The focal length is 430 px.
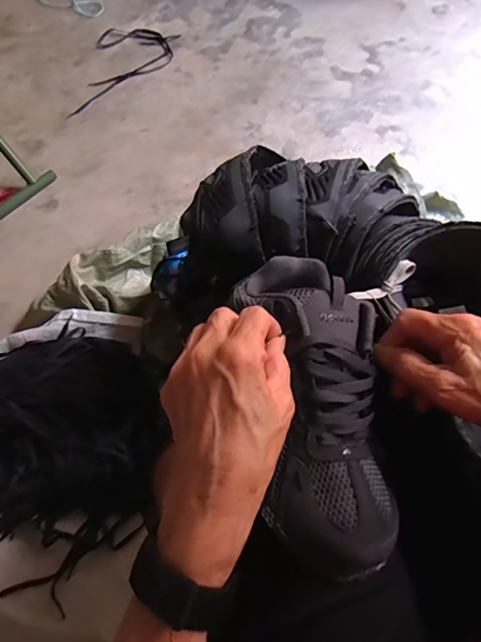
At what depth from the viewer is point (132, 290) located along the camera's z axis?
80.1 cm

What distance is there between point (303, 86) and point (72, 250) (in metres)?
0.71

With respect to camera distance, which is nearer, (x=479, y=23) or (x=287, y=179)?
(x=287, y=179)

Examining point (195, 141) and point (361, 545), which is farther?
point (195, 141)

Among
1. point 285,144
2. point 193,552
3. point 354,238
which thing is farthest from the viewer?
point 285,144

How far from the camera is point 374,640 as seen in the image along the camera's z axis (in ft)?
0.95

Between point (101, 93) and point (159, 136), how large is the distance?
21.6cm

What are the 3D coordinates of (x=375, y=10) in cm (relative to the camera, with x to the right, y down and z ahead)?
(38.4, -88.4, 121.7)

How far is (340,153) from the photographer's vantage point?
1008 mm

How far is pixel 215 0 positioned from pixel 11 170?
0.76 meters

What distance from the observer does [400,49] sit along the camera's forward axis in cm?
115.6

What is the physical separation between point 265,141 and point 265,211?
0.64 meters

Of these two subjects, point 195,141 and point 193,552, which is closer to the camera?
point 193,552

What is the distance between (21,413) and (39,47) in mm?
1020

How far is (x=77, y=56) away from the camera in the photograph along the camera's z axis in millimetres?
1143

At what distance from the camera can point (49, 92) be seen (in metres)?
1.08

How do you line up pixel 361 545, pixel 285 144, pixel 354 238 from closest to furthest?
pixel 361 545 → pixel 354 238 → pixel 285 144

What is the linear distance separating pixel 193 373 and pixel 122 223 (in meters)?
0.76

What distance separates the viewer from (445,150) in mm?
1016

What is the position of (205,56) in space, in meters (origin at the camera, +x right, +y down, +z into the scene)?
(-0.094, -0.708, 1.146)

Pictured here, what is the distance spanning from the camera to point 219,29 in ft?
3.87

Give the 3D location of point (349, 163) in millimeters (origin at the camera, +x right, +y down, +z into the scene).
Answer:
(124, -178, 486)

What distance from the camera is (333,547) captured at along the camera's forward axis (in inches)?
10.91
